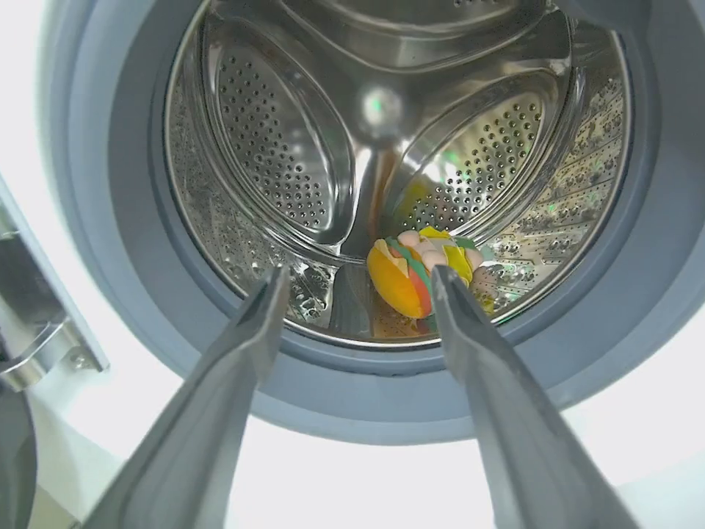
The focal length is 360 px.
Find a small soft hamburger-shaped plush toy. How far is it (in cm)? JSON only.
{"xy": [403, 258], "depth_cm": 51.5}
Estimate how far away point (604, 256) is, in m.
0.231
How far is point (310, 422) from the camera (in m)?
0.257
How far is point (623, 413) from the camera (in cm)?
24.2
